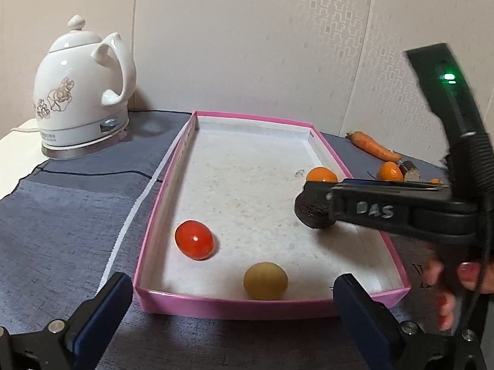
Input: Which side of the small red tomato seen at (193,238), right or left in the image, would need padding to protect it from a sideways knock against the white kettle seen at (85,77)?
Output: left
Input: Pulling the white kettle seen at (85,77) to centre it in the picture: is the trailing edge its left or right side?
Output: left
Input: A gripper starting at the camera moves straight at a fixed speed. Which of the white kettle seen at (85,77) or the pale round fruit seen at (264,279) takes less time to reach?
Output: the pale round fruit
